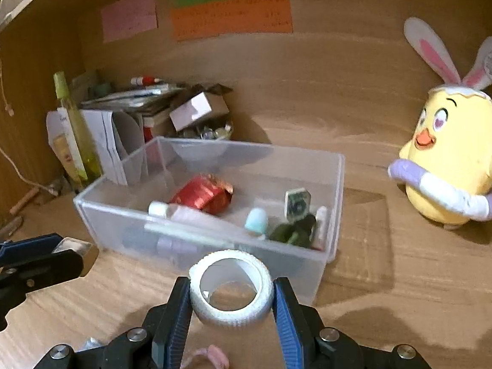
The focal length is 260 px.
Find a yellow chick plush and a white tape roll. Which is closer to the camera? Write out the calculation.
Yellow chick plush: at (448, 194), depth ≈ 19.5 cm
White tape roll: at (221, 267), depth ≈ 12.6 cm
Compare the depths: 12.6 < 19.5
Answer: white tape roll
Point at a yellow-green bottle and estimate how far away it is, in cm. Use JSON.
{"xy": [87, 164], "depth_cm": 40.2}
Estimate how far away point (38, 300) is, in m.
0.239
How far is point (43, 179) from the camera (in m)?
0.455
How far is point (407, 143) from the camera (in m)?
0.328
